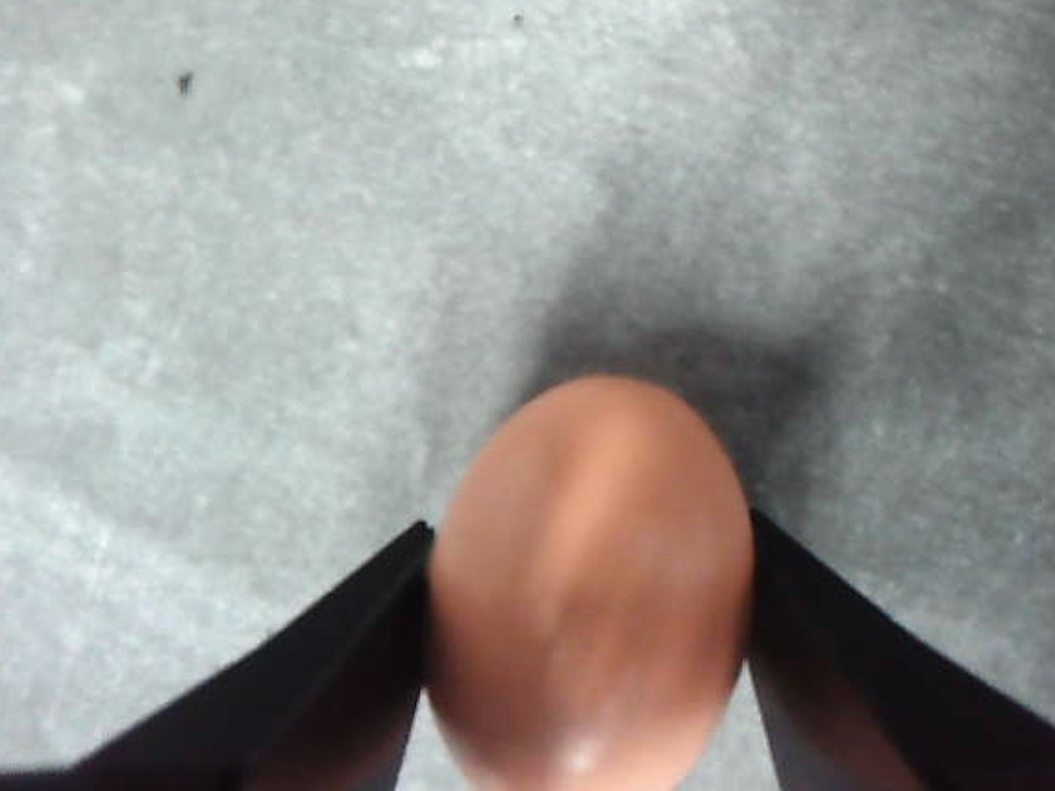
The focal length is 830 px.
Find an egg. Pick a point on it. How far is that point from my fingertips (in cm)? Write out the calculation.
Where the fingertips would meet: pixel (589, 544), depth ≈ 12.3 cm
Egg: pixel (591, 564), depth ≈ 9.0 cm
Ahead = object depth - fingertip depth = 9.0 - 12.3 = -3.3 cm
Right of the fingertips ≈ 0.0 cm
Down from the fingertips ≈ -0.6 cm
Distance = √(ahead² + right² + down²) = √((-3.3)² + 0.0² + (-0.6)²) = 3.4 cm
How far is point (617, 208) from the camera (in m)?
0.131
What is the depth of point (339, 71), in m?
0.138
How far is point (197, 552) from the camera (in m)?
0.146
